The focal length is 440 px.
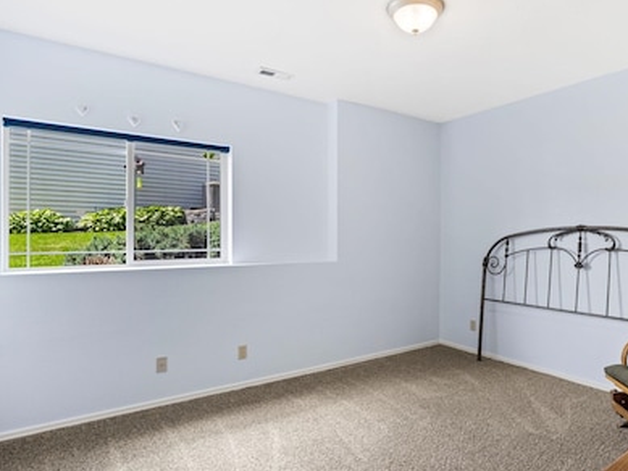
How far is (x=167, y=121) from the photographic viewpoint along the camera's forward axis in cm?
357

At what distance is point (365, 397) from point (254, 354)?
3.26 ft

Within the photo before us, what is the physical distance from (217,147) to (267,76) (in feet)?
2.30

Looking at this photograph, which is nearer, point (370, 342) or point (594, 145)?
point (594, 145)

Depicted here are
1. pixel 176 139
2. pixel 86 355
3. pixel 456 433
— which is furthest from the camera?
pixel 176 139

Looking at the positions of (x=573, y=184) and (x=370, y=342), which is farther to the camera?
(x=370, y=342)

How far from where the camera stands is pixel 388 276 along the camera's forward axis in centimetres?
439

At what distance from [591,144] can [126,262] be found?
146 inches

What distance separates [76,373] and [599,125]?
4159 millimetres

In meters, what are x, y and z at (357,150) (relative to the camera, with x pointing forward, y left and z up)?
(4.24, -0.45, 0.80)

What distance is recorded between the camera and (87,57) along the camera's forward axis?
3.30m

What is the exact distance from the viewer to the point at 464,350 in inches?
170

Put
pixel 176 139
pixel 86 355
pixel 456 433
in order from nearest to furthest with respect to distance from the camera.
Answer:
pixel 456 433, pixel 86 355, pixel 176 139

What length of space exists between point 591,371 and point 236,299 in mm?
2901

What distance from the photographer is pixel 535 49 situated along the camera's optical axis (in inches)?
111

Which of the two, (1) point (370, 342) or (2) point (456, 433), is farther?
(1) point (370, 342)

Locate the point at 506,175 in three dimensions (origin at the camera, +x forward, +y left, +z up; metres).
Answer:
(3.98, -1.84, 0.57)

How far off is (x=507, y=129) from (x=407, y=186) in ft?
3.66

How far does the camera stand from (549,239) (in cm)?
358

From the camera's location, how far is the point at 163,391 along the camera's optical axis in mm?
3295

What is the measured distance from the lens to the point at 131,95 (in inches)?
136

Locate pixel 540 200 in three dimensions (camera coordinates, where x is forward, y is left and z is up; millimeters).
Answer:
(3671, -2016, 308)

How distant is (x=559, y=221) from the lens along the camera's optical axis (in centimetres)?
350
